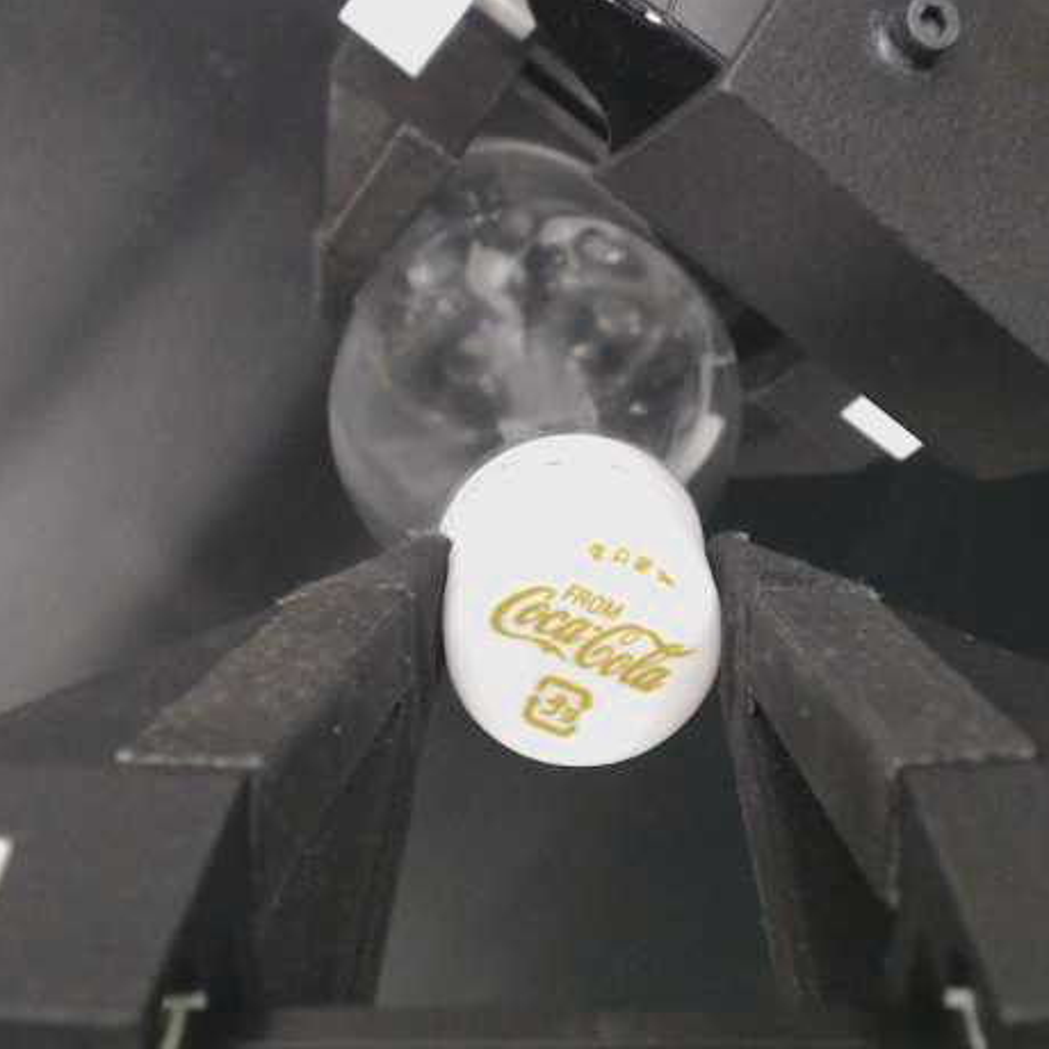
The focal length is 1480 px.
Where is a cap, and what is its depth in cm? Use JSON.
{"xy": [580, 598], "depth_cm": 14.9}
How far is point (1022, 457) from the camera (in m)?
0.154
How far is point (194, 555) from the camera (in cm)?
34.9
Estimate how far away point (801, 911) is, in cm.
12.4
